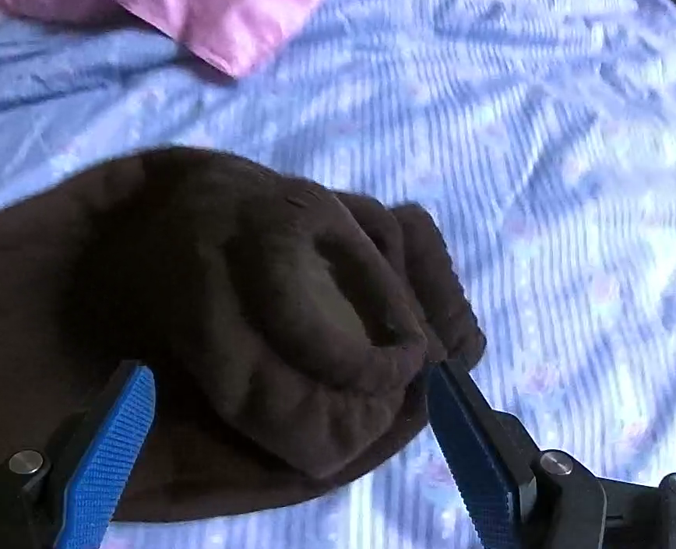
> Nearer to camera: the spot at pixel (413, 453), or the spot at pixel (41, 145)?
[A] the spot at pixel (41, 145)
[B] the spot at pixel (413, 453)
B
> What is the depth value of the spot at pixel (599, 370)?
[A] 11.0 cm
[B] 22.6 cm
B
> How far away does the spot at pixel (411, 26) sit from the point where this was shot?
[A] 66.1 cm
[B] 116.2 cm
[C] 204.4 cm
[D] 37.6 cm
D
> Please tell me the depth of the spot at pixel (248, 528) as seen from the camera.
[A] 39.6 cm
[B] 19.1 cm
B
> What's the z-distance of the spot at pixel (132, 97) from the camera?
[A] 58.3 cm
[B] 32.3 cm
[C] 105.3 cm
B
